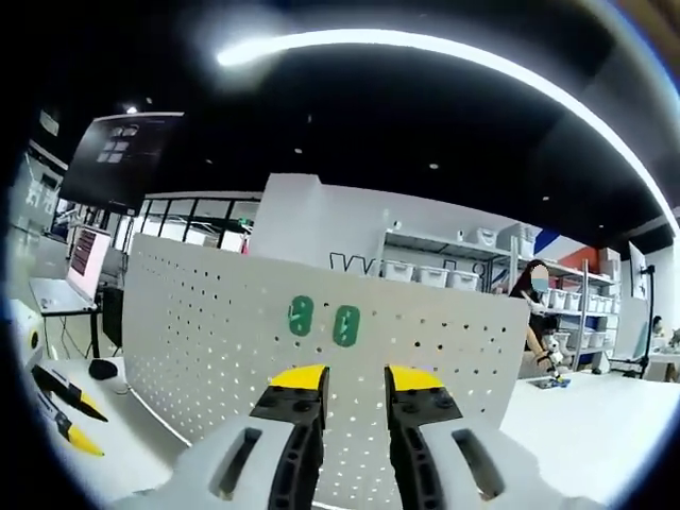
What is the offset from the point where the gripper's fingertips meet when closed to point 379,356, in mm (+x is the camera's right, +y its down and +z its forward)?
(19, 46, 94)

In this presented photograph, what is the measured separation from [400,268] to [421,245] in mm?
502

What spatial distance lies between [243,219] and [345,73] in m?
3.014

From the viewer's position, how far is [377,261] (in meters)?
2.178

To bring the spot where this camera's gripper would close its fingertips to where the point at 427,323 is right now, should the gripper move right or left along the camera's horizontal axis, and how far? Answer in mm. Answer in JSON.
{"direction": "right", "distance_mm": 69}

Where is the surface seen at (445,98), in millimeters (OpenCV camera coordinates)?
(825, -1422, 1470)

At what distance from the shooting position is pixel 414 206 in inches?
112.03

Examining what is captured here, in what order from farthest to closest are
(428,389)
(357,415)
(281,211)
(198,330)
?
(281,211), (198,330), (357,415), (428,389)

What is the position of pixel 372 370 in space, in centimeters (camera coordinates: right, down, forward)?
(2.2, 11.7, 22.0)

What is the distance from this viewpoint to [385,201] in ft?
9.493

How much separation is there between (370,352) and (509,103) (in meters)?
2.268

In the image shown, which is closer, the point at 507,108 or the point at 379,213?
the point at 507,108

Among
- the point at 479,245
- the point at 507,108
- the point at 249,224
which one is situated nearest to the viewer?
the point at 507,108

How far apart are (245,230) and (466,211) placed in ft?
11.539

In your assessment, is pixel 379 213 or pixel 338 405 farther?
pixel 379 213

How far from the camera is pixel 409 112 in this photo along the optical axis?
173.7cm

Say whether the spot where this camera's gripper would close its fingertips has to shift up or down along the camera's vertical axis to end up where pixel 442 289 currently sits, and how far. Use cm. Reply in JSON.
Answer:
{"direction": "up", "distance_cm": 2.4}

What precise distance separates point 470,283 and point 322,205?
80.93 inches

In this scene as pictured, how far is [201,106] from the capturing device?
68.29 inches

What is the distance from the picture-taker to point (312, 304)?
0.785ft

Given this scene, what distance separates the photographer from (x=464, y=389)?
0.662 ft

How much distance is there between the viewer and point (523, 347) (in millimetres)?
200

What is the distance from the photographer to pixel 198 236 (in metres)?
3.730

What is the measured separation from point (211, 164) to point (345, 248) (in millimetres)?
2583

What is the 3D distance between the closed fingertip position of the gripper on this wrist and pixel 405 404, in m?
0.060

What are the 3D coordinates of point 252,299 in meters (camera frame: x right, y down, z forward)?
(-0.119, 0.047, 0.250)

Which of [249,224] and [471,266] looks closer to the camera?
[471,266]
